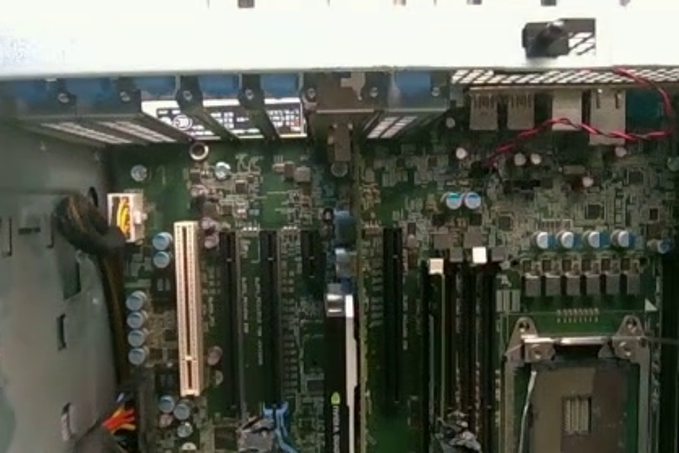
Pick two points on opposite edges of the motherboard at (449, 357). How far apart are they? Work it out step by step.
Physical size ≈ 26.8 cm
Opposite edges: (138, 397), (662, 331)
Apparent size = √((662 − 138)² + (397 − 331)²) = 528 px
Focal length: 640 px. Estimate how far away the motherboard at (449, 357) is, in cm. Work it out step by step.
Depth = focal length × physical size ÷ apparent size = 640 × 26.8 ÷ 528 = 32.5 cm
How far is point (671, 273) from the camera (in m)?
0.326
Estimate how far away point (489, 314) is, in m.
0.323
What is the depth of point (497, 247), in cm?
30.7
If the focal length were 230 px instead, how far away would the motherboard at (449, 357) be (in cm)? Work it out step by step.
Depth = focal length × physical size ÷ apparent size = 230 × 26.8 ÷ 528 = 11.7 cm
